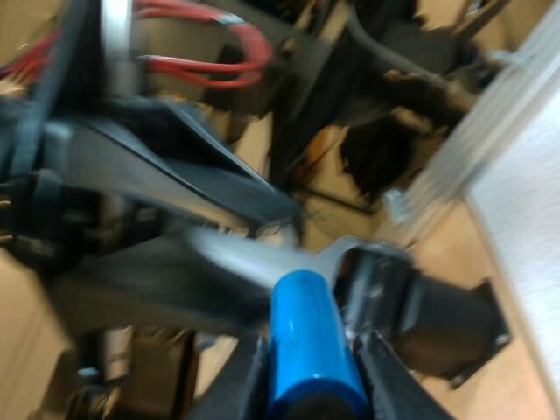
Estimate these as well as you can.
(1) Say which is more distant from the camera: the spot at (192, 204) or the spot at (388, 303).
Solution: the spot at (388, 303)
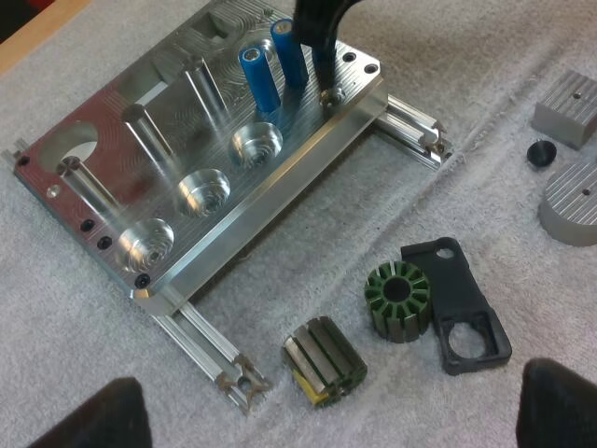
(2) Say which is more distant from the camera: the spot at (233, 286) or the spot at (478, 297).
Solution: the spot at (233, 286)
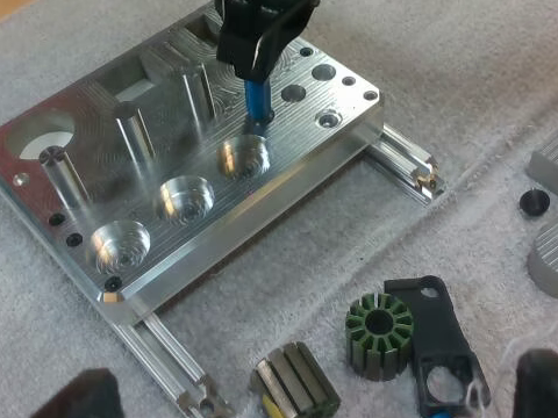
(3) Say which is more distant from the camera: the spot at (445, 24) or the spot at (471, 331).
Solution: the spot at (445, 24)
